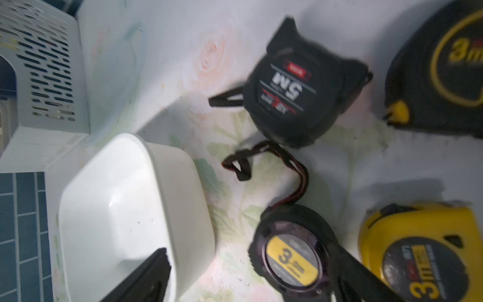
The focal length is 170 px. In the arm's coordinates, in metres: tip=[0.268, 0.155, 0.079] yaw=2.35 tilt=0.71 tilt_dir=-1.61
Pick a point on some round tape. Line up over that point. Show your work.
Round tape: at (291, 258)
Going straight down, the gripper lands at: (262, 238)
Gap right in the image ≈ 0.019 m
Gap up in the image ≈ -0.008 m
Image right, in the arm's axes = (cos(yaw), sin(yaw)) = (cos(2.35), sin(2.35)) = (-0.703, 0.711)
Image up, in the arm's axes = (-sin(yaw), cos(yaw)) = (-0.711, -0.703)
Move = gap right · image right + gap up · image up = 0.019 · (-0.703, 0.711) + (-0.008) · (-0.711, -0.703) = (-0.008, 0.019) m
Target = tip + move = (0.268, 0.155) + (-0.008, 0.019) = (0.260, 0.174) m
Length of the move = √((-0.008)² + 0.019²) = 0.021 m
Lined up before moving (within 0.02 m)? 0.021 ≥ 0.02, so no
